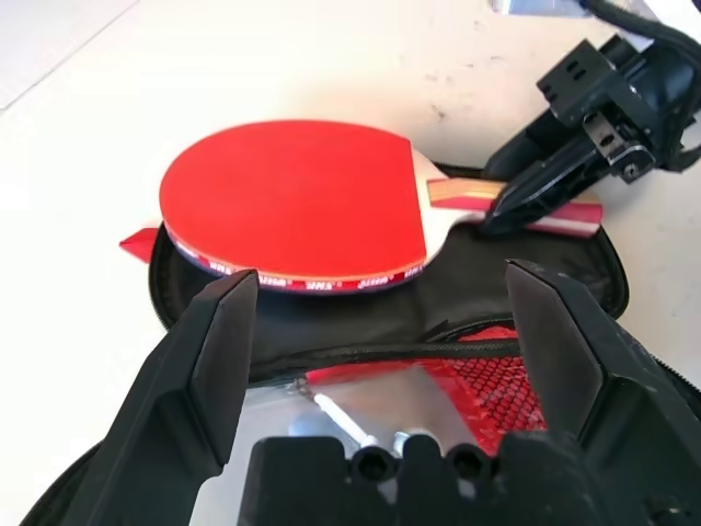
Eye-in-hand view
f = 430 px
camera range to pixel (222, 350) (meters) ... 0.094
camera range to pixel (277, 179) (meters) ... 0.253
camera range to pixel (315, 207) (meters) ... 0.244
